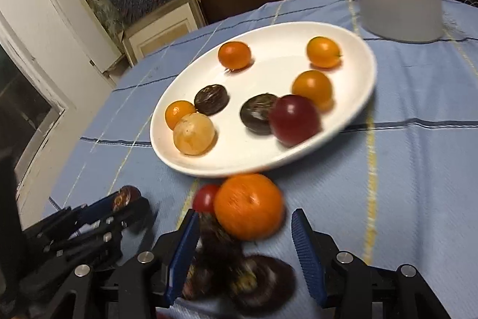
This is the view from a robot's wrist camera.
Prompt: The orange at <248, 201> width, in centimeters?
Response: About 4.6 centimeters.

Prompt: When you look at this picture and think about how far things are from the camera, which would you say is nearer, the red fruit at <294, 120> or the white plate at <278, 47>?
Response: It looks like the red fruit is nearer.

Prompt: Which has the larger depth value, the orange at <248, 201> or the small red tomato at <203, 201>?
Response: It would be the small red tomato.

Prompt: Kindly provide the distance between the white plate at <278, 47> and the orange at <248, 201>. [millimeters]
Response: Best guess: 241 millimeters.

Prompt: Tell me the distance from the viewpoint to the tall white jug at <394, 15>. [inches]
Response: 7.8 inches, roughly.

